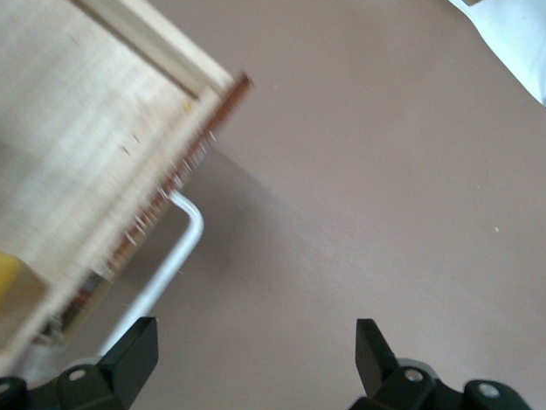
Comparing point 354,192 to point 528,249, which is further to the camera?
point 528,249

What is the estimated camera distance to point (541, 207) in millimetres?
535

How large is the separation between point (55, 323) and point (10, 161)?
4.41 inches

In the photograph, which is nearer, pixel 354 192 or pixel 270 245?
pixel 270 245

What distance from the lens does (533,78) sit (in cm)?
51.2

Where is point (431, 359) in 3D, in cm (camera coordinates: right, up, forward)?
(22.5, -22.0, 47.3)

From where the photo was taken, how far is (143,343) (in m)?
0.14

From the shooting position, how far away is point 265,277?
0.40m

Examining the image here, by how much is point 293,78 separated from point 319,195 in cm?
14.4

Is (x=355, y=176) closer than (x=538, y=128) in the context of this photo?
Yes

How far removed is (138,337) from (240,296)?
0.864ft

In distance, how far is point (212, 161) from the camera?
14.88 inches

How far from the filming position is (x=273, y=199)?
399 millimetres

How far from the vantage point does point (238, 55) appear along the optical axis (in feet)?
1.26

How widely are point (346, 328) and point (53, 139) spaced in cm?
37.4

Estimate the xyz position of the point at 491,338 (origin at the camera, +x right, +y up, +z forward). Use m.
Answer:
(0.335, -0.205, 0.507)

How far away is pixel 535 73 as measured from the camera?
1.679ft
